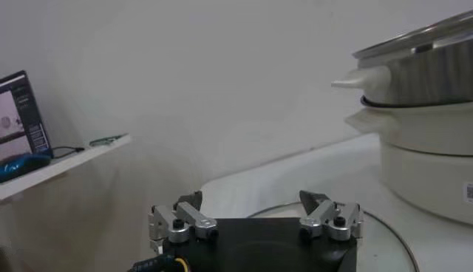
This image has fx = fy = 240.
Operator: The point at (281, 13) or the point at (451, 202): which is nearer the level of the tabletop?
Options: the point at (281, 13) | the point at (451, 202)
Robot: the point at (451, 202)
